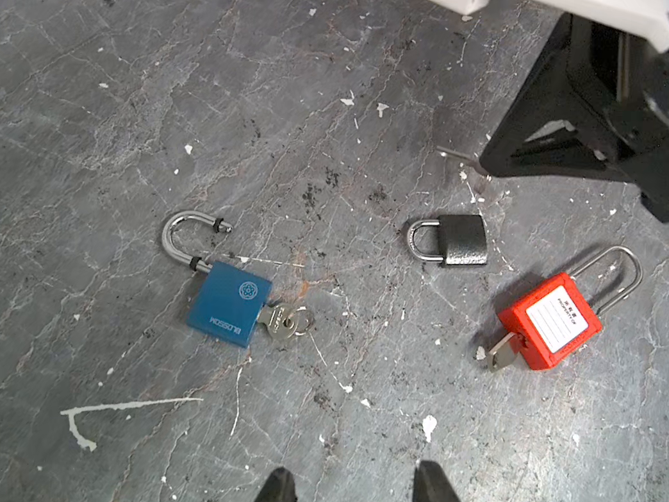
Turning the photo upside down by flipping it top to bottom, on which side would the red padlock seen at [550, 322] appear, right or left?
Right
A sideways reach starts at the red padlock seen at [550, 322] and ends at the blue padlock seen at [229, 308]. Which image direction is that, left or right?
Left
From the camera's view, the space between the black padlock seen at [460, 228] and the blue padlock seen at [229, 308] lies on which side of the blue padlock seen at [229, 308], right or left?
Right
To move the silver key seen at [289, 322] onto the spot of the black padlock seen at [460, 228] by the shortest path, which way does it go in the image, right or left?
Right
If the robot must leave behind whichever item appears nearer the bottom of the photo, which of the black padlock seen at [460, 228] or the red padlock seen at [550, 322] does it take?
The black padlock
